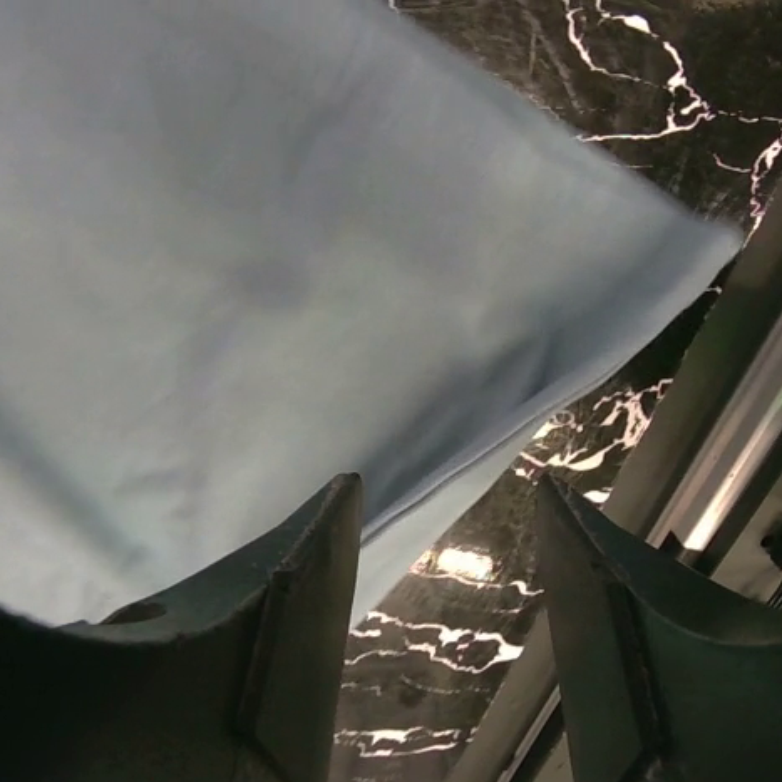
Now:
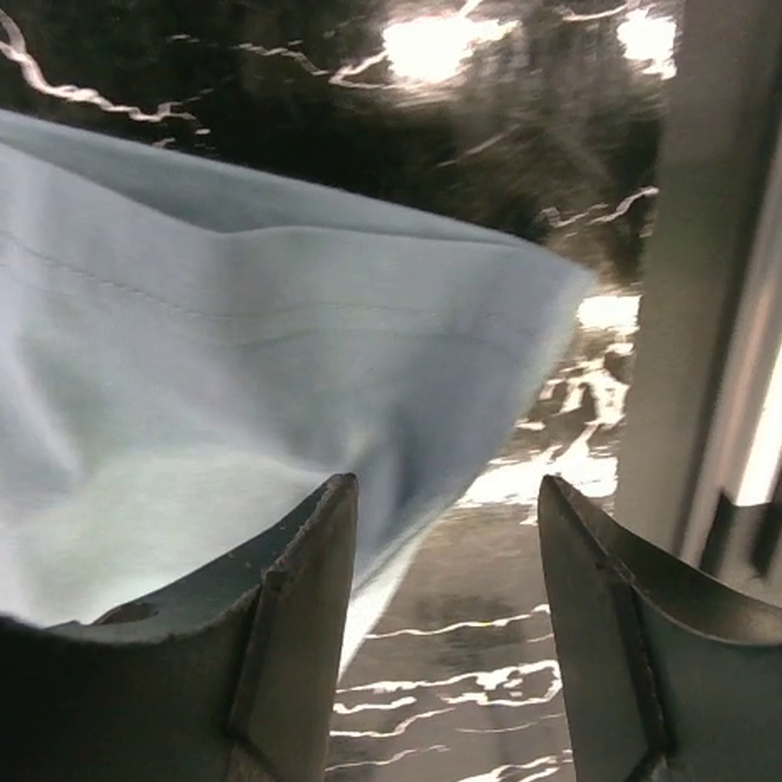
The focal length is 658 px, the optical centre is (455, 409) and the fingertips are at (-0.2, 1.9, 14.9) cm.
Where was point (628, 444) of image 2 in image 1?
[623, 473]
